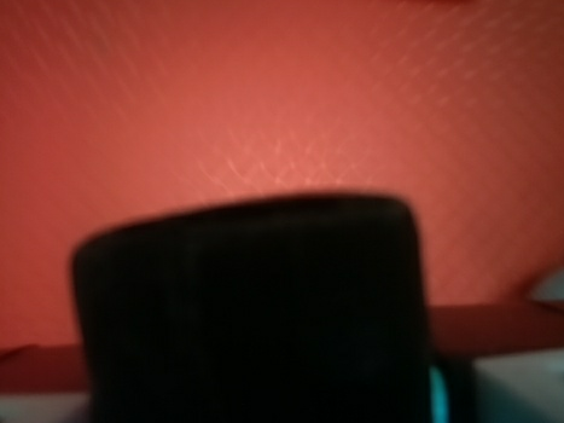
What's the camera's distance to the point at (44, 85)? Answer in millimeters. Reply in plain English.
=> Around 149 mm.
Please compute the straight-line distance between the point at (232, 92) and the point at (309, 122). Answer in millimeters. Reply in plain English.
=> Just about 32 mm.
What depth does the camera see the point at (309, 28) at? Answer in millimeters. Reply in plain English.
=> 158 mm from the camera.
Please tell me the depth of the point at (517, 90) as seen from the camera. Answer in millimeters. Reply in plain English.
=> The depth is 162 mm.
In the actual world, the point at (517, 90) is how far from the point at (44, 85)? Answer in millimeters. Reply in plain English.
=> My estimate is 189 mm.
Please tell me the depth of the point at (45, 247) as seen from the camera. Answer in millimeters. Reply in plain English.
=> The camera is 146 mm from the point at (45, 247).
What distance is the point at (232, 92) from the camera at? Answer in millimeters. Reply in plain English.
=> It's roughly 154 mm from the lens.
